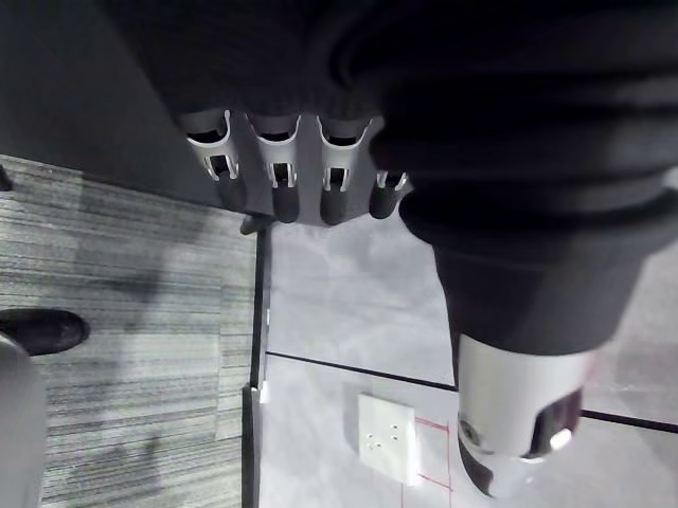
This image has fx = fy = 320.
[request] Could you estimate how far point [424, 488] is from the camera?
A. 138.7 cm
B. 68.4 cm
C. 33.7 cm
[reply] C. 33.7 cm
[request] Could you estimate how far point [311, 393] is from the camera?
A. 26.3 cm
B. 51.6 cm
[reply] B. 51.6 cm
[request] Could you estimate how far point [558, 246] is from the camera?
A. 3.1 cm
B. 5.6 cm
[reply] B. 5.6 cm
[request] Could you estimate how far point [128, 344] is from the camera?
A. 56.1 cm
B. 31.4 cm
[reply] A. 56.1 cm
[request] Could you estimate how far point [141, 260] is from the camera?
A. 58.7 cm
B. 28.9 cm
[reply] A. 58.7 cm
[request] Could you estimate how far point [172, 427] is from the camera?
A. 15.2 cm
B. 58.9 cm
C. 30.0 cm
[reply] B. 58.9 cm
